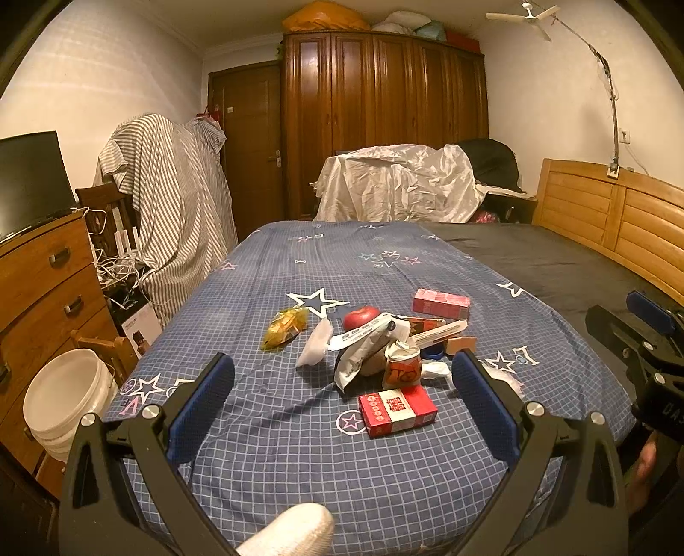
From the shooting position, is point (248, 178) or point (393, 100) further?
point (248, 178)

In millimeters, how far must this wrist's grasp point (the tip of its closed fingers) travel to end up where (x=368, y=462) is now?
193

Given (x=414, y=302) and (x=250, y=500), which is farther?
(x=414, y=302)

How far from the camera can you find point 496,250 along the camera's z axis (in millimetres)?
991

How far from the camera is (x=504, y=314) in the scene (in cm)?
53.9

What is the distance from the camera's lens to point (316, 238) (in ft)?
3.586

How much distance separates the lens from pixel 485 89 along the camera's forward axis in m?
1.767

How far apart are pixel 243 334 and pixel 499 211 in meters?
1.765

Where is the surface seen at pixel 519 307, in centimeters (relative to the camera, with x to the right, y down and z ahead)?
(44.4, 5.8, 56.2)

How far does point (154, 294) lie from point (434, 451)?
123.3cm

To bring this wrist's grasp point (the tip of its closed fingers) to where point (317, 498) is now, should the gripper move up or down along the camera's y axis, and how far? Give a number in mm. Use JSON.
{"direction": "down", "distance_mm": 175}

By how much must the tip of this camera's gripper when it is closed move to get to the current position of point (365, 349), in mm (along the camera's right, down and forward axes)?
(27, 48, 201)

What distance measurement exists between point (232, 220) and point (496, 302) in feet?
7.523

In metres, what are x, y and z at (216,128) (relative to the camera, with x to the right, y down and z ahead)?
(-1.254, -1.528, 2.023)

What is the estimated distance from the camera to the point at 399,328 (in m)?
0.322

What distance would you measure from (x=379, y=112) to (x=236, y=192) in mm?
1616

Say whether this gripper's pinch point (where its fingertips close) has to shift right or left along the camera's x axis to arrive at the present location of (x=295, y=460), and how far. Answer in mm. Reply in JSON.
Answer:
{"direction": "left", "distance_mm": 53}

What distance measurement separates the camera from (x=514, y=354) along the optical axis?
1.338 feet

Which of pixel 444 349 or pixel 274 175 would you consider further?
pixel 274 175

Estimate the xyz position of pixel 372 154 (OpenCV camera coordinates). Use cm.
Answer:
(18.9, -88.3, 162.5)

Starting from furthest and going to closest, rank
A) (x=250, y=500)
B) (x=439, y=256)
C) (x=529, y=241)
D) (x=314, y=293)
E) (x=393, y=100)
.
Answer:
(x=393, y=100) → (x=529, y=241) → (x=439, y=256) → (x=314, y=293) → (x=250, y=500)

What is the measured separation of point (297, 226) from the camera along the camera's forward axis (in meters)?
1.283

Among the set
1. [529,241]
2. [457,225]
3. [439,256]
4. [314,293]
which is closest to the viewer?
[314,293]

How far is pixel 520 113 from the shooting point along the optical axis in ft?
4.784

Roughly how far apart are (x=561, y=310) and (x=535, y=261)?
0.427 metres

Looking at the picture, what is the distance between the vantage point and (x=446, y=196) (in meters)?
1.626

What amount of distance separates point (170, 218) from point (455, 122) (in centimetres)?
237.7
